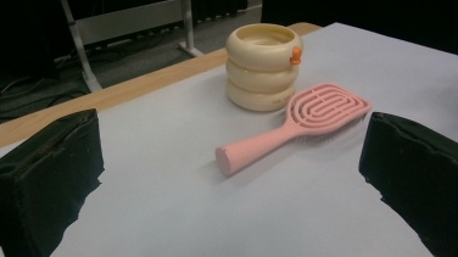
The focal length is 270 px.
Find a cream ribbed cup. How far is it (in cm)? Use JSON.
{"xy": [263, 66], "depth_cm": 33.1}
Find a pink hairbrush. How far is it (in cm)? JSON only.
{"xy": [294, 123], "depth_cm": 31.7}
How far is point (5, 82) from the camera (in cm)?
176.2
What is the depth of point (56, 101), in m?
1.576
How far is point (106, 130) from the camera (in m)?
0.360
